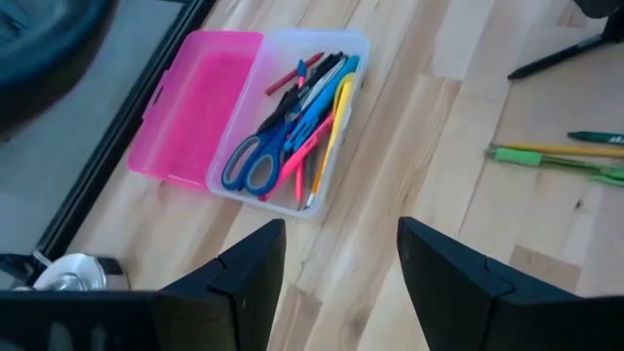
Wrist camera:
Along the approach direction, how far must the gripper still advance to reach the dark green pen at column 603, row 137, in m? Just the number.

0.166

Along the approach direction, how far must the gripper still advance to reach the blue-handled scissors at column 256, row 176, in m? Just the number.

0.233

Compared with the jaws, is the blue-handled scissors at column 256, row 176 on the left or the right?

left

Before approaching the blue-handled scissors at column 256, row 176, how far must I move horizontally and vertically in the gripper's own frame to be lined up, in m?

0.074 to the left and 0.062 down

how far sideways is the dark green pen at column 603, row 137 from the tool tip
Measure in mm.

235 to the right

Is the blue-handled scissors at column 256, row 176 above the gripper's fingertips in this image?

yes

